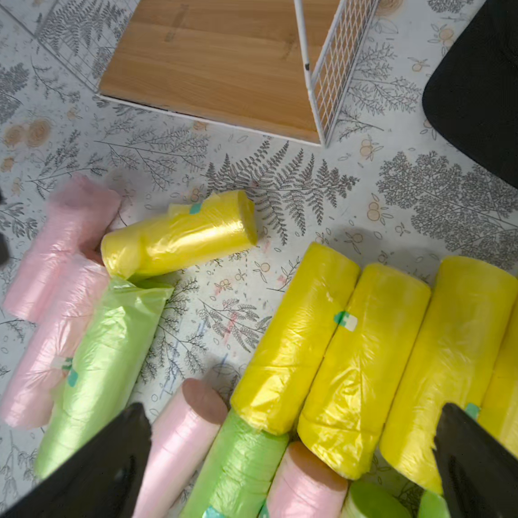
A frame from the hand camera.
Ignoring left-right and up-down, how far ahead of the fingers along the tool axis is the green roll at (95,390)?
10.9cm
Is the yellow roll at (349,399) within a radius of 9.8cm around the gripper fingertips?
no
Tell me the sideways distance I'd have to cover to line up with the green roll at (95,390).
16.2cm left
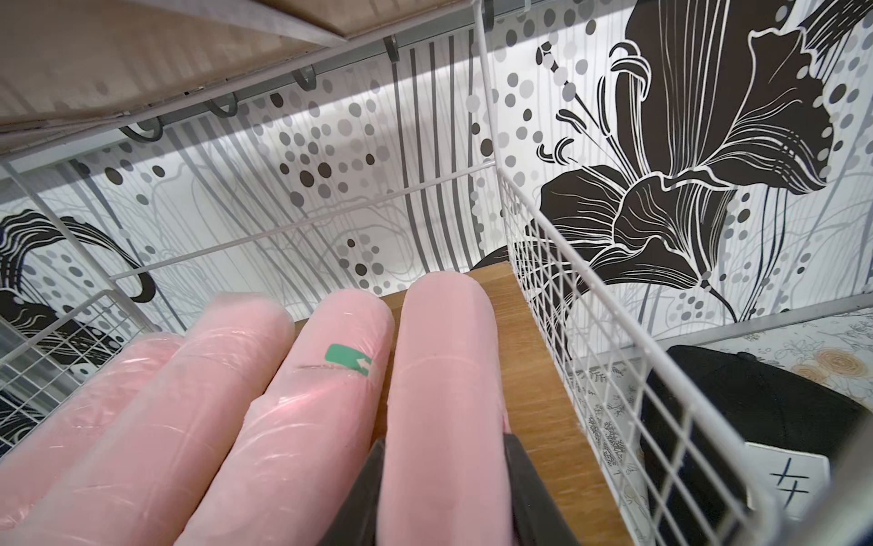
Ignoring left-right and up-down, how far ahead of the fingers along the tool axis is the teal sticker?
5.0cm
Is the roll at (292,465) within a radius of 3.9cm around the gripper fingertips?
no
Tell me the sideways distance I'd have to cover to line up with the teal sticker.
4.7cm left
